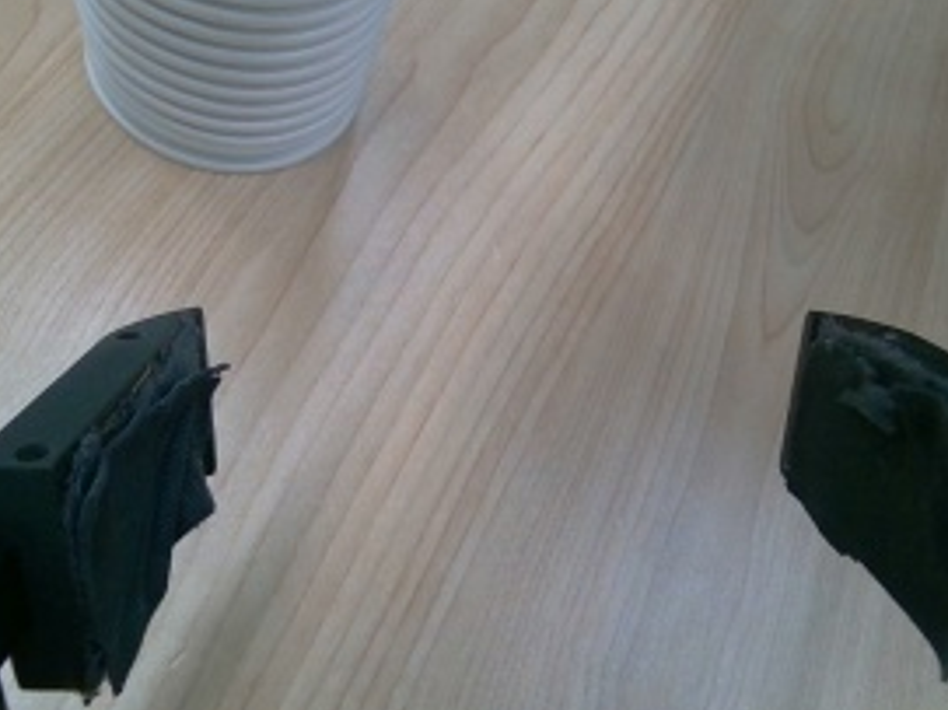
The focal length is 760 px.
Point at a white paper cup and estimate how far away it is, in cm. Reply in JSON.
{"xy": [229, 8], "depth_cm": 14.7}
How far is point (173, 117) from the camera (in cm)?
17.6
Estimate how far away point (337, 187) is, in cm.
19.8
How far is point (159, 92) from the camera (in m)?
0.17
